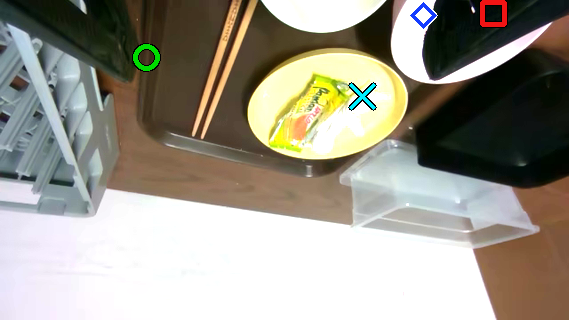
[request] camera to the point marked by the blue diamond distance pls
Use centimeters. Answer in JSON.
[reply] {"result_cm": 24.1}
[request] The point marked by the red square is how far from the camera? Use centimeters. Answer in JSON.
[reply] {"result_cm": 6.5}
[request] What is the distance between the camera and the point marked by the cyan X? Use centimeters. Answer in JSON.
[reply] {"result_cm": 32.7}
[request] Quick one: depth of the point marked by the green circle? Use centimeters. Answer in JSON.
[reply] {"result_cm": 28.5}
